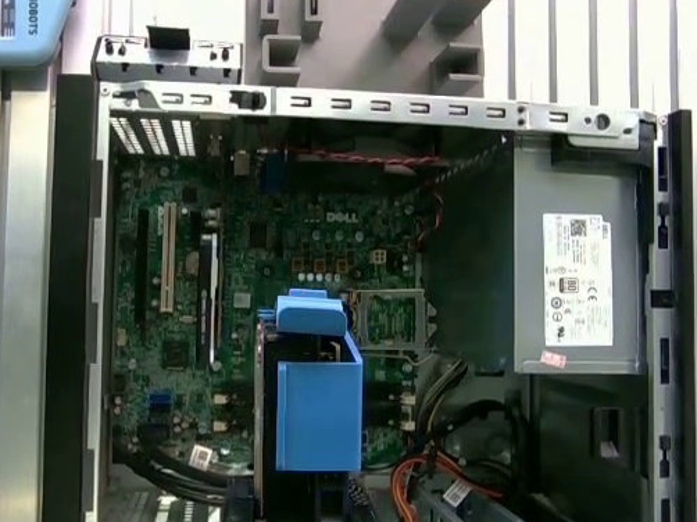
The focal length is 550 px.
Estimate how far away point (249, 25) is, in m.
0.464
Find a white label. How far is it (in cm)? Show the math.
Location: (578, 253)
Edges: (577, 214), (579, 344)
Apparent span = √((579 − 577)² + (344 − 214)²) = 130 px
Actual span ≈ 7.7 cm
Depth = focal length × actual span ÷ apparent span = 550 × 7.7 ÷ 130 = 32.6 cm
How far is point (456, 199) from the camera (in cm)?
39.9
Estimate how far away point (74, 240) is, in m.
0.281
